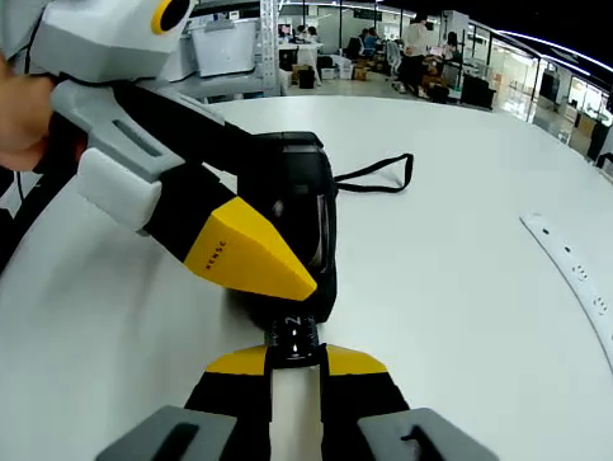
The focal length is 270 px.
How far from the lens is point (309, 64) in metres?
3.613

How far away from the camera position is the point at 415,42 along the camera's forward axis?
3.207 m

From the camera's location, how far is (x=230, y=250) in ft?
0.282

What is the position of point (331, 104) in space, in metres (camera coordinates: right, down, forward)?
(0.051, -0.245, 0.482)

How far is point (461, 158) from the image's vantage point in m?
0.316

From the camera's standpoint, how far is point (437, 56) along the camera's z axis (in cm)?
348.6

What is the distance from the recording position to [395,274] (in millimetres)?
170

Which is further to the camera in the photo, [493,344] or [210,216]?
[493,344]

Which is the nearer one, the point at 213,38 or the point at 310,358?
the point at 310,358

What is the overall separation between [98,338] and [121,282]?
48mm

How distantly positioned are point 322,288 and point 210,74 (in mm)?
1256

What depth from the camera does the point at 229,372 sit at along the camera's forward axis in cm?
8.2

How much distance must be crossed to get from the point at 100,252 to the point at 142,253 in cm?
4.7

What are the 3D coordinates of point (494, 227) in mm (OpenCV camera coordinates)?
(175, -1, 206)

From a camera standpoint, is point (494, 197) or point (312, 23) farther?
point (312, 23)

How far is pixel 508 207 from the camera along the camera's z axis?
23.1 cm

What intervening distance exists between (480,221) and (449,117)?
1.239 feet

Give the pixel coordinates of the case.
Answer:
[297, 205]
